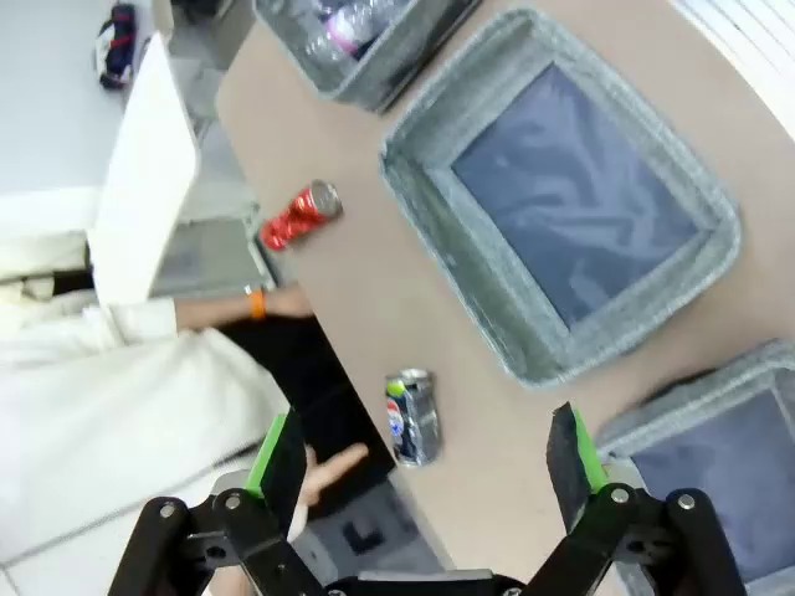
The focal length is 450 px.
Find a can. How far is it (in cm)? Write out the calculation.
Pixel: (413, 415)
Opposite edges: (389, 420), (436, 414)
Span in the image = √((436 − 389)² + (420 − 414)²) = 47 px
Actual span ≈ 5.6 cm
Depth = focal length × actual span / span in the image = 450 × 5.6 / 47 = 53.6 cm
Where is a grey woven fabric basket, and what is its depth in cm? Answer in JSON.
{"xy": [567, 272], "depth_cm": 40.4}
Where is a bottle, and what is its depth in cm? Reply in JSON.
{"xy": [360, 21], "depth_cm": 45.8}
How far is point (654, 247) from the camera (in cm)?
34.6
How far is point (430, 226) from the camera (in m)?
0.422
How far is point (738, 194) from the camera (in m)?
0.296
